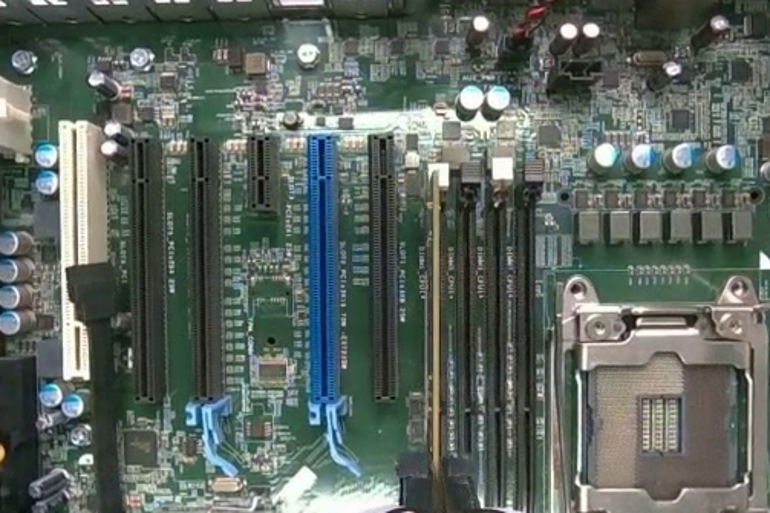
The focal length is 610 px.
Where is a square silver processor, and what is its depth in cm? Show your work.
Position in the image: (668, 380)
Edge pixels: (556, 422), (769, 422)
Span in the image = 769 - 556 = 213 px
Physical span ~ 7.4 cm
Distance from the camera = focal length * physical span / span in the image = 610 * 7.4 / 213 = 21.2 cm
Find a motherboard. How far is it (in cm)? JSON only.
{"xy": [389, 239], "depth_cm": 20.6}
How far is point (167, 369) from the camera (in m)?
0.211
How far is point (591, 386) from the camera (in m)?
0.206
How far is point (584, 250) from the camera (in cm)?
20.8
